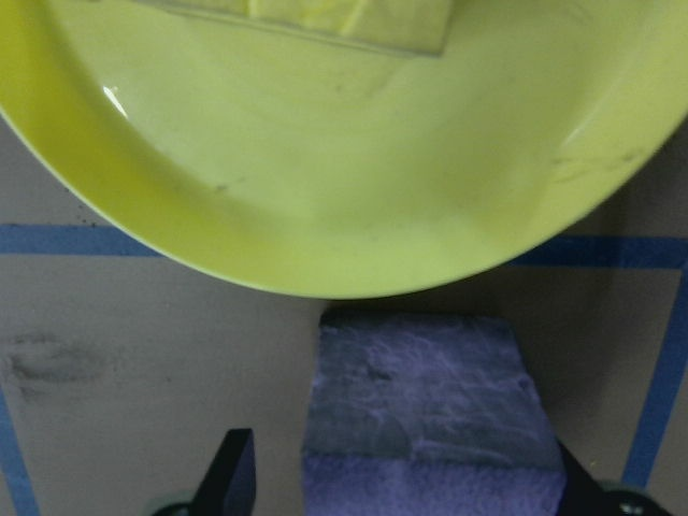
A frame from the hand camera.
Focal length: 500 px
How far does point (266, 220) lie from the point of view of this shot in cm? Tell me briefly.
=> 14.3 cm from the camera.
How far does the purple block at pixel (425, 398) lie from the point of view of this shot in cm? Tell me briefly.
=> 12.5 cm from the camera.
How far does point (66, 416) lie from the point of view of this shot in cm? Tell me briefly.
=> 18.7 cm from the camera.
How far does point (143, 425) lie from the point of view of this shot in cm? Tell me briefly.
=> 18.7 cm from the camera.
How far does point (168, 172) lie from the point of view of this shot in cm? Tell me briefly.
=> 14.0 cm from the camera.
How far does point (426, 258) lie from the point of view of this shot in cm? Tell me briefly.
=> 13.6 cm from the camera.
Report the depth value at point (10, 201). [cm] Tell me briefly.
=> Maybe 15.5 cm.
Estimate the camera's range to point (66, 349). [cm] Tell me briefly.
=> It's about 17.5 cm away.
